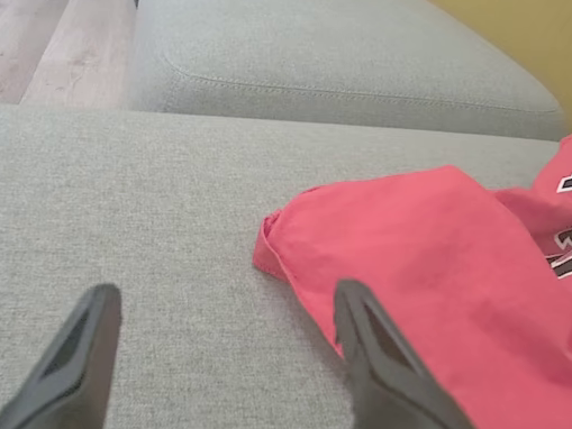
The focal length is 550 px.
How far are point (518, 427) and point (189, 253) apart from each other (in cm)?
16.3

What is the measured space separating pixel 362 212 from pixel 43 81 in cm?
129.1

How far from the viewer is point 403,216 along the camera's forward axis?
27.9 centimetres

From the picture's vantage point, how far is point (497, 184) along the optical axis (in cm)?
40.4

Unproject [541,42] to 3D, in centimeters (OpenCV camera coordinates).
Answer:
(39.0, -26.5, 90.3)

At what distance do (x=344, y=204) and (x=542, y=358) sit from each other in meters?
0.11

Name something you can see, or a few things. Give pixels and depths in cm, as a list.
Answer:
- garment (473, 317): 25.2 cm

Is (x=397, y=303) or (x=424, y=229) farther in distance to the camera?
(x=424, y=229)

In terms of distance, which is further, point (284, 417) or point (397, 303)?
point (397, 303)

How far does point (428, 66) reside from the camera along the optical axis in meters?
0.74

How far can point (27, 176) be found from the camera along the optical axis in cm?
31.4

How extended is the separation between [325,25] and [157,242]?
0.58 m

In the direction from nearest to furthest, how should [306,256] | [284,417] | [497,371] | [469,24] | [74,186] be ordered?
[284,417]
[497,371]
[306,256]
[74,186]
[469,24]

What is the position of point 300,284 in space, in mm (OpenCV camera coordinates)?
(7, 34, 262)

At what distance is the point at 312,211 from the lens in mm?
285

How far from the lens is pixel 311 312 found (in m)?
0.25

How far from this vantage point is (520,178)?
42.5 cm

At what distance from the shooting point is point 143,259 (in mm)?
265
